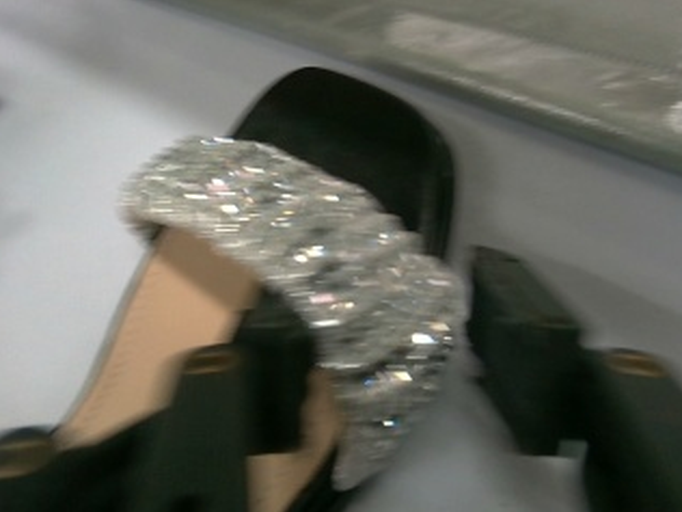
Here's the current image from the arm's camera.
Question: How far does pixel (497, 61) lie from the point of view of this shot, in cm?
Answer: 14.5

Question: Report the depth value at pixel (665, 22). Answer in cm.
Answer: 13.2

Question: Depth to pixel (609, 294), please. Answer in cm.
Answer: 10.8

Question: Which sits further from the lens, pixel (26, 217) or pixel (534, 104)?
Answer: pixel (26, 217)

